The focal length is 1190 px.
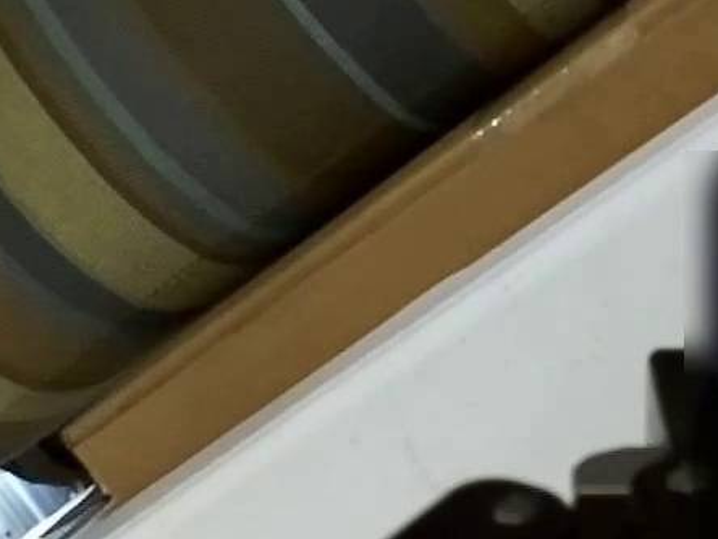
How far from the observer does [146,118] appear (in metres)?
0.327

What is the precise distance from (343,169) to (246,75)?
0.034m

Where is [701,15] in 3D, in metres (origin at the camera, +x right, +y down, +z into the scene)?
(0.077, -0.058, 0.262)

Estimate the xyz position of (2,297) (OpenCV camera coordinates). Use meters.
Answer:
(-0.097, 0.008, 0.358)

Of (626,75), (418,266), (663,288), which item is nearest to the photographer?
(663,288)

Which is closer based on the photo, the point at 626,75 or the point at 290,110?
the point at 626,75

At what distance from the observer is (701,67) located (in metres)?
0.262

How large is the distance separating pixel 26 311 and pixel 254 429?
0.096m

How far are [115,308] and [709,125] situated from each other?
18.6 cm

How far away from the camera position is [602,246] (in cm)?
25.1

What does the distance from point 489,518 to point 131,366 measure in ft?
0.880

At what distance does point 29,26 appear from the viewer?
334 millimetres

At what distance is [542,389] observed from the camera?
0.263 m

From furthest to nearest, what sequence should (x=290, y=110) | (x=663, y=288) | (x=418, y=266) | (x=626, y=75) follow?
(x=290, y=110) > (x=418, y=266) > (x=626, y=75) > (x=663, y=288)

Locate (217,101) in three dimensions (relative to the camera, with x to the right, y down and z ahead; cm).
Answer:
(-3.5, -4.3, 32.0)

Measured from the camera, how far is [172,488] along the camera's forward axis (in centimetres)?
30.6

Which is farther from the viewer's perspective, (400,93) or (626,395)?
(400,93)

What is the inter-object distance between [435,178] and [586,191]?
4.4cm

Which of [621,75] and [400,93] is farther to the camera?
[400,93]

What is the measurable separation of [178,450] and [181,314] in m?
0.045

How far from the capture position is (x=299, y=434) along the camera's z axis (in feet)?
0.936

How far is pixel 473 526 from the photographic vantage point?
0.115m

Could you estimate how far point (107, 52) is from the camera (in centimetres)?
32.6
